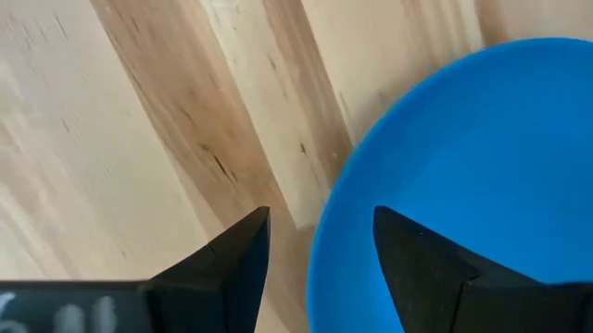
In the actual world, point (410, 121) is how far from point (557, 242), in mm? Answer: Around 149 millimetres, point to point.
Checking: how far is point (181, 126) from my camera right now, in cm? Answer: It's about 15 centimetres away.
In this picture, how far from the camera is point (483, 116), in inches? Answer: Roughly 7 inches from the viewpoint.
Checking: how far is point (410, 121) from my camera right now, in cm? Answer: The depth is 16 centimetres.
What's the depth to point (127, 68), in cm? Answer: That's 14 centimetres.
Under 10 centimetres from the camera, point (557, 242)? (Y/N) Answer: N.
